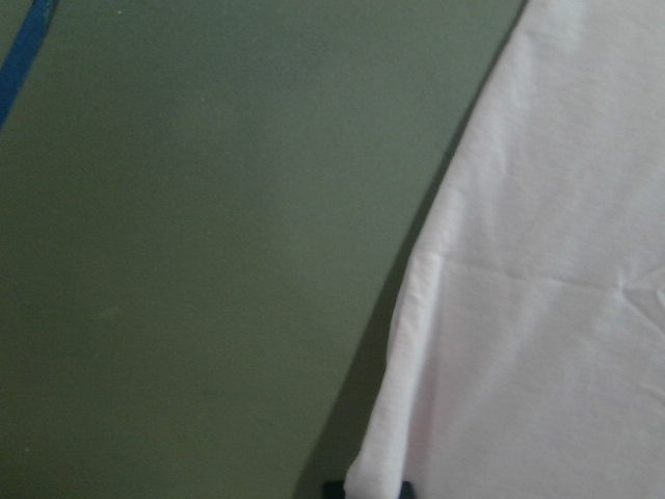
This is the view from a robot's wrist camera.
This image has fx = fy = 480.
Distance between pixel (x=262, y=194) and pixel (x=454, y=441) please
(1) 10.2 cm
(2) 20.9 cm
(1) 10.2 cm
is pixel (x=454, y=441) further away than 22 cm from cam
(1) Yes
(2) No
(2) No
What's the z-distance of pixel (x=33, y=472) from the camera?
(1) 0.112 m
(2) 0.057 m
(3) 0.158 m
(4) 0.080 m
(3) 0.158 m
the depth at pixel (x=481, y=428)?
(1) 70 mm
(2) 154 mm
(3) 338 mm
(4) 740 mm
(2) 154 mm
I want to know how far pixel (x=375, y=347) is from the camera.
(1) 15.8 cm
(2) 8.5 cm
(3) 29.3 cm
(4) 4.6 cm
(1) 15.8 cm
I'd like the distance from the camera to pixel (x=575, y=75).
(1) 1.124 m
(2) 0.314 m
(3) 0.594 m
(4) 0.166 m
(4) 0.166 m
